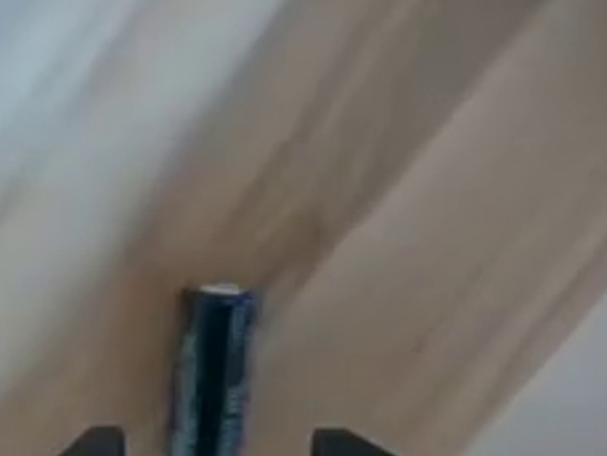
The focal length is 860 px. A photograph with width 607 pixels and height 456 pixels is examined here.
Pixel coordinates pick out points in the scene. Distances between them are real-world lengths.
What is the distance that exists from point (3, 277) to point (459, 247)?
0.08 meters

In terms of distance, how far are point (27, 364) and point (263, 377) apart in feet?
0.14

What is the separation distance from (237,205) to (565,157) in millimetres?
59

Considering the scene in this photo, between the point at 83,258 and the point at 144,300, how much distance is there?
0.044 feet

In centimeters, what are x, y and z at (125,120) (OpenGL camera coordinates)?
(-3.1, 1.9, -14.9)

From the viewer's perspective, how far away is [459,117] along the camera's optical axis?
161 millimetres

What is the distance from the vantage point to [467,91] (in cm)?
16.1

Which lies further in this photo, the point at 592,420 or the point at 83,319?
the point at 592,420

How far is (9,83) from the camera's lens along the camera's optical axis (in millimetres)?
145

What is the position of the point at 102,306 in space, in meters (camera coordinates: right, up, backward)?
(-0.036, -0.014, -0.150)

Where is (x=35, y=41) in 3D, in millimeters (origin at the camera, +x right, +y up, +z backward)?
(-46, 32, -146)

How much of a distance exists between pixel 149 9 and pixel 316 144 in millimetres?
37

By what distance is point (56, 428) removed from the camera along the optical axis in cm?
14.9

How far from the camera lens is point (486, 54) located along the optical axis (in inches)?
6.36

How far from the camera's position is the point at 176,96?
0.15 metres

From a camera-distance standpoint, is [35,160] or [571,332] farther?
[571,332]

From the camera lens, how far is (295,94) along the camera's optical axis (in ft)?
0.51

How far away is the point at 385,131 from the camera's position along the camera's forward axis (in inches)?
6.25

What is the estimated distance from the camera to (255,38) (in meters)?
0.15
